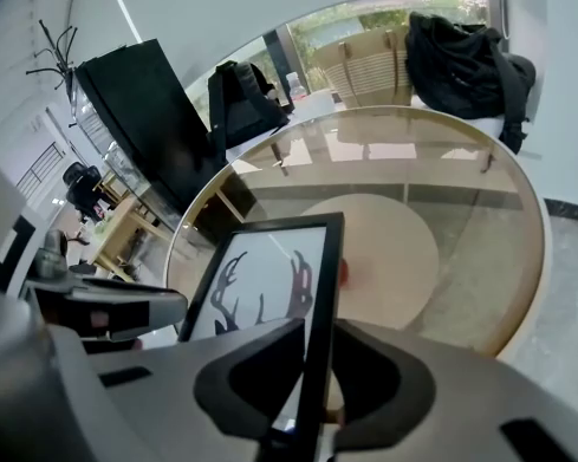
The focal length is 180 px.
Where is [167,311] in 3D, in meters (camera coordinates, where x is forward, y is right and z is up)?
(0.137, -0.108, -0.069)

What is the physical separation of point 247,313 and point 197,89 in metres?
1.462

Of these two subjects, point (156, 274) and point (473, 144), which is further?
point (156, 274)

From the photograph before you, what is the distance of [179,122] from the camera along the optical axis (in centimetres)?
68.4

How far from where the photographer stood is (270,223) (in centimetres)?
15.1

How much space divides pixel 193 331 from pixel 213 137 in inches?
32.81

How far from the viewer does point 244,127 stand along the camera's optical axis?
2.394 ft

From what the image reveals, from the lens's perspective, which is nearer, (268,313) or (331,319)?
(331,319)

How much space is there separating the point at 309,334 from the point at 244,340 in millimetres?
50

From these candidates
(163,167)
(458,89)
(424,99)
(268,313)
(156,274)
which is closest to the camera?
(268,313)

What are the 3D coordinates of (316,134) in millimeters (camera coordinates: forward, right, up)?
(454, 69, 270)

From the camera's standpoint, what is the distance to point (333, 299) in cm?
11.2

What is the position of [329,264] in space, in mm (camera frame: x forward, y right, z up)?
(121, 28, -23)

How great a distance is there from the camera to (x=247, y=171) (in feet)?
1.566

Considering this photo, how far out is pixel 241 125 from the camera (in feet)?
2.402

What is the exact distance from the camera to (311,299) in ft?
0.387

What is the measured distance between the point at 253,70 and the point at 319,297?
99.7 cm

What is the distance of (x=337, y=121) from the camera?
0.429m

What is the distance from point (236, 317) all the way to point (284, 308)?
4.2cm

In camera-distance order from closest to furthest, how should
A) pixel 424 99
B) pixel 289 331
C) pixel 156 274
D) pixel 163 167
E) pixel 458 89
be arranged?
pixel 289 331 → pixel 458 89 → pixel 424 99 → pixel 163 167 → pixel 156 274

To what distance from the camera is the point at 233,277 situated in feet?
0.486

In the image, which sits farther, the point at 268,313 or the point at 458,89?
the point at 458,89

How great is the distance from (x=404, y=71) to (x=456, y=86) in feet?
0.589
